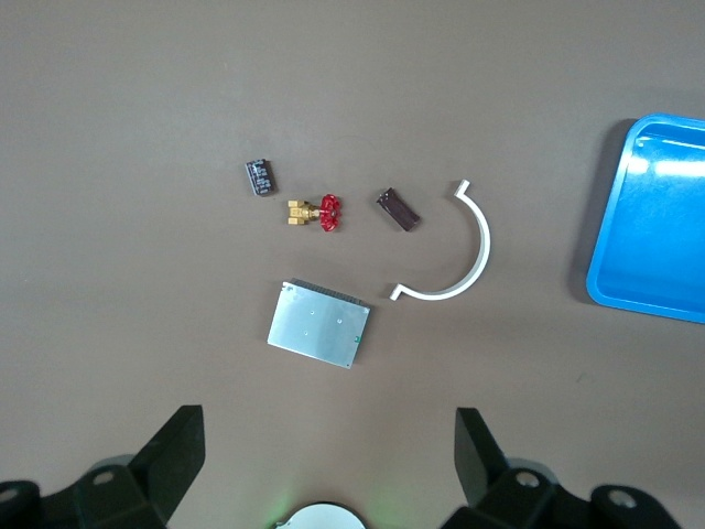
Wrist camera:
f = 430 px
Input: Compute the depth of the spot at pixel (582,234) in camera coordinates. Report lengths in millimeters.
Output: It's 614 mm away.
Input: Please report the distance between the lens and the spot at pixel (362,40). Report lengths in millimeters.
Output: It's 584 mm away.
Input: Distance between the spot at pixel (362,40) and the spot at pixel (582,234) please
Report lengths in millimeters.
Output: Around 415 mm, point to point.
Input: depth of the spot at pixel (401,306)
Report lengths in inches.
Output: It's 25.5 in away.
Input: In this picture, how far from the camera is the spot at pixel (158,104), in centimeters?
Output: Its depth is about 61.4 cm.
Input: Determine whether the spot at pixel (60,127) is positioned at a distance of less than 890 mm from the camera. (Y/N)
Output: Y.
